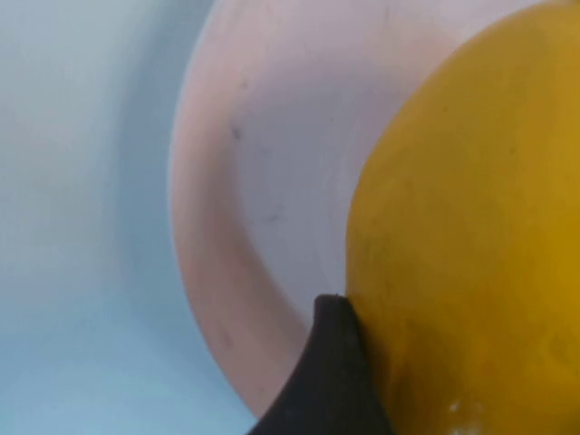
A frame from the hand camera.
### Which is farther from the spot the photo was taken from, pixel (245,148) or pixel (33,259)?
pixel (33,259)

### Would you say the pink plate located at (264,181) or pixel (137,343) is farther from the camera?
pixel (137,343)

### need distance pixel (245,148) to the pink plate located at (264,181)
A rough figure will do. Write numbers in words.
one centimetre

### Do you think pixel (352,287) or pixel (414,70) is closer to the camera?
pixel (352,287)

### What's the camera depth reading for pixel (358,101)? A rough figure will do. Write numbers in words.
fifteen centimetres

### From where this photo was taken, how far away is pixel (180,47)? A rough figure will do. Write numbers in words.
fifteen centimetres

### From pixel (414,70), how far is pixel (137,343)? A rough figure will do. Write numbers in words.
twelve centimetres

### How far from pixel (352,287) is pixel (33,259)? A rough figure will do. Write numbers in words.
twelve centimetres

